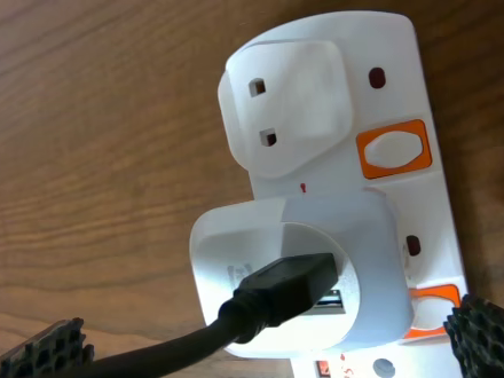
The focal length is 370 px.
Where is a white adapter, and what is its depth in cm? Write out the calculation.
Position in the image: (328, 118)
Opposite edges: (190, 252), (448, 202)
Size in the image = √((448 − 190)² + (252 − 202)²) = 263 px
Real size ≈ 8.3 cm
Distance from the camera = focal length × real size / size in the image = 370 × 8.3 / 263 = 11.7 cm
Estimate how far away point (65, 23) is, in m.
0.212
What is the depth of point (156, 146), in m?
0.193
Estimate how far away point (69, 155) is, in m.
0.226
